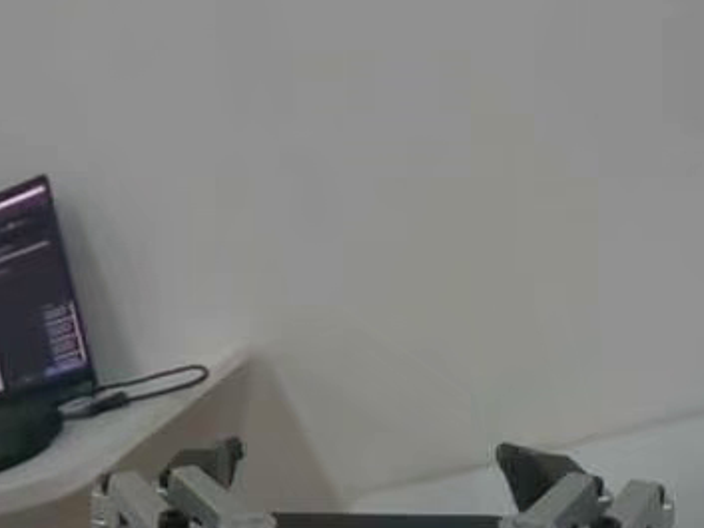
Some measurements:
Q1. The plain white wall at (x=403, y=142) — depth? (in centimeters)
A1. about 68.3 cm

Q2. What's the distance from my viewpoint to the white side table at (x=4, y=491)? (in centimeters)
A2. about 42.4 cm

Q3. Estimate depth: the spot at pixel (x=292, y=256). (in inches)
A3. about 28.3 in

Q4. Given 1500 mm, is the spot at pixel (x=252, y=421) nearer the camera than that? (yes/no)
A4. yes

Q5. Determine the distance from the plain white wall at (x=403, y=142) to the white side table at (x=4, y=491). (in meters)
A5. about 0.473 m

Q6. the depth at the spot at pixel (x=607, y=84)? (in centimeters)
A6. about 63.9 cm

